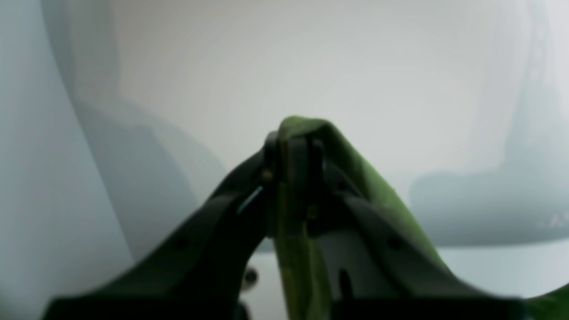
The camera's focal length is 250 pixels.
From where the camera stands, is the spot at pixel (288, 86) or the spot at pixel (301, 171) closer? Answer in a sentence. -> The spot at pixel (301, 171) is in front.
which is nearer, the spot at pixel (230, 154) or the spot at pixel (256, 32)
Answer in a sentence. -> The spot at pixel (256, 32) is closest.
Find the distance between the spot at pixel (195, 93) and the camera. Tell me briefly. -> 49.3 centimeters or so.
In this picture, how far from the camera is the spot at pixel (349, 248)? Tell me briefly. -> Somewhere near 7.3 centimeters.
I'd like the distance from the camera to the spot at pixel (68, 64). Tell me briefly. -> 49.4 centimeters.
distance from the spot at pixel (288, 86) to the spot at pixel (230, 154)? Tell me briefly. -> ~19.1 centimeters
